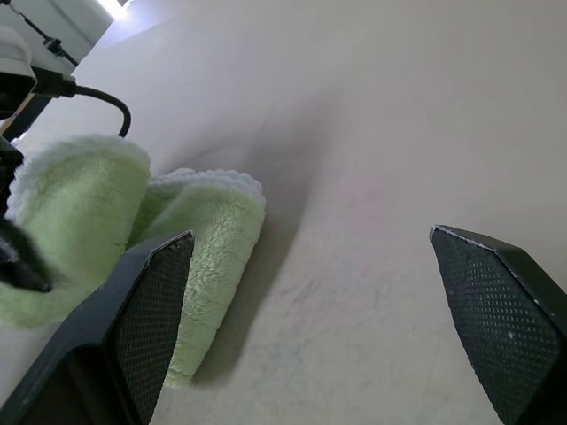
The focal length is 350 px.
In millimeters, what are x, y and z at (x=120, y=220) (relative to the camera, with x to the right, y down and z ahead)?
(-81, 4, 177)

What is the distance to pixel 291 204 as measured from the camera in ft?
0.681

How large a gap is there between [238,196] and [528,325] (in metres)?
0.152

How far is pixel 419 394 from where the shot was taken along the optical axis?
12.7cm

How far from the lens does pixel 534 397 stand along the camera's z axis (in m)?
0.061

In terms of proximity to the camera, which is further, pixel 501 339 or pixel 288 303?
pixel 288 303

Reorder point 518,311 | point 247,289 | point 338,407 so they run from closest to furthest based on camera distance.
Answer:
point 518,311 → point 338,407 → point 247,289

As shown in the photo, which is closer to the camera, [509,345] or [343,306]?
[509,345]

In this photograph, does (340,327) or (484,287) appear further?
(340,327)

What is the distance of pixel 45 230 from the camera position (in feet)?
0.532

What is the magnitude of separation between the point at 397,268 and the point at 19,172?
187 millimetres

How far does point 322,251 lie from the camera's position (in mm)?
180

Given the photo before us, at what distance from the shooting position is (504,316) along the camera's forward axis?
2.70 inches

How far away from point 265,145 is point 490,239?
7.42 inches

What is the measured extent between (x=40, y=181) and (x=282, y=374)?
0.146m

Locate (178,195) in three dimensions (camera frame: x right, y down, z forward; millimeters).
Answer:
(-61, -11, 211)

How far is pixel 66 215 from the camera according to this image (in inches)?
6.38

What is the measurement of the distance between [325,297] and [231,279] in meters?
0.051

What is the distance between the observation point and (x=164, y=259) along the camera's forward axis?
0.079 meters

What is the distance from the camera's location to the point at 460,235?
0.086 metres

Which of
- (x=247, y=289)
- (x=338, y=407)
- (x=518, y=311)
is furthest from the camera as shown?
(x=247, y=289)

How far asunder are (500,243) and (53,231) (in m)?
0.176

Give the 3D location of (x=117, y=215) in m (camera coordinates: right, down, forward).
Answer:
(-0.082, 0.001, 0.175)
